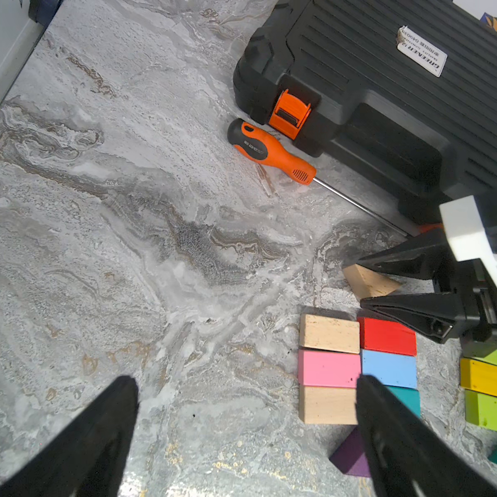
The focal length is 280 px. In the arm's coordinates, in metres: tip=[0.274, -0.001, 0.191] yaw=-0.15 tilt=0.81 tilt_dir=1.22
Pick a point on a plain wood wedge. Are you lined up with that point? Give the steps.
Plain wood wedge: pixel (368, 280)
Going straight down, the gripper lands at: (208, 355)
Error right in the picture: about 0.163 m
Error up in the picture: about 0.067 m
Picture right, in the arm's axes = (cos(yaw), sin(yaw)) = (cos(-0.15), sin(-0.15)) = (0.989, -0.149)
Picture up, in the arm's axes = (-sin(yaw), cos(yaw)) = (0.149, 0.989)
Move = error right * picture right + error up * picture up = 0.163 * (0.989, -0.149) + 0.067 * (0.149, 0.989) = (0.171, 0.042) m
New position = tip + move = (0.274, -0.001) + (0.171, 0.042) = (0.445, 0.041) m
Distance to move = sqrt(0.171^2 + 0.042^2) = 0.176 m
Lined up (within 0.02 m)? 0.176 >= 0.02, so no
